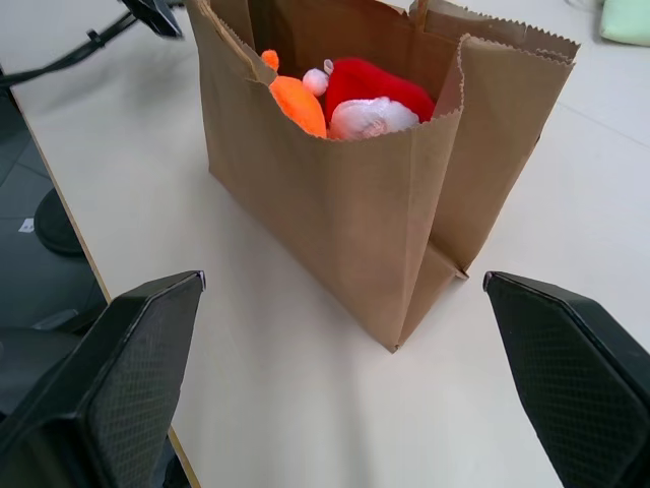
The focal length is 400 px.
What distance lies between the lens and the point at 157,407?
7.2 cm

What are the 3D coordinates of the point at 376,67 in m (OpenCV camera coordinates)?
(0.033, -0.101, 0.229)

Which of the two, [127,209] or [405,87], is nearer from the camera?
[405,87]

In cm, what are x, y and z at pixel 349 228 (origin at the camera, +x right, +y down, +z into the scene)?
(1.2, -0.6, 16.5)

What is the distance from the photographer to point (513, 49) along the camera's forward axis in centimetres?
13.9

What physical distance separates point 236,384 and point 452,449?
0.116m

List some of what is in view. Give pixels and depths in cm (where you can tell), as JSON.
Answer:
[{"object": "tabletop", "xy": [306, 408], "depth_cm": 21.1}, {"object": "red plush toy", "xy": [368, 90], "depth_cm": 23.3}, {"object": "paper bag", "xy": [376, 194], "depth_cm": 14.2}, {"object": "orange plush toy", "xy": [297, 105]}]

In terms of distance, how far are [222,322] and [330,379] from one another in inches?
2.89

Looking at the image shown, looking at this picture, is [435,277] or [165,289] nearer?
[165,289]

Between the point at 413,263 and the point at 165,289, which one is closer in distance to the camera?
the point at 165,289

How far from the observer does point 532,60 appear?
13.5 cm

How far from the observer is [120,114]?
0.354 metres

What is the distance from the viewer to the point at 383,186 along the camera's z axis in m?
0.138

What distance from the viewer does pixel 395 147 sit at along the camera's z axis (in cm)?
12.4

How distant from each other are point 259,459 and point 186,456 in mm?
37

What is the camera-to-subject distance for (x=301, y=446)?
201 mm

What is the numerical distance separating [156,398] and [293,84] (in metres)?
0.223

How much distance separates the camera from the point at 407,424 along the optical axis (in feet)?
0.658
